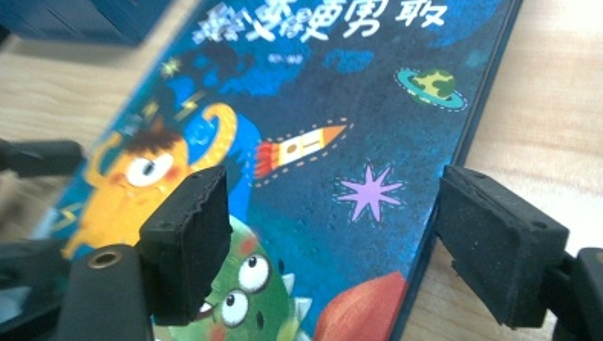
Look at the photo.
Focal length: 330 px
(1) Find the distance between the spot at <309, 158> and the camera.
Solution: The spot at <309, 158> sits about 13.9 centimetres away.
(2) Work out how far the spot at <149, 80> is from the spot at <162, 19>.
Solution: Best guess: 8.5 centimetres.
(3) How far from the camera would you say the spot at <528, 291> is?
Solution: Close to 6.6 centimetres.
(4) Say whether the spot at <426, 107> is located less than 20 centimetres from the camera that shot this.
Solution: Yes
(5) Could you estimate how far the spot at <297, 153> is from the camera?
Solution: 14.5 centimetres.
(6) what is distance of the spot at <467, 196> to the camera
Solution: Around 8.2 centimetres.
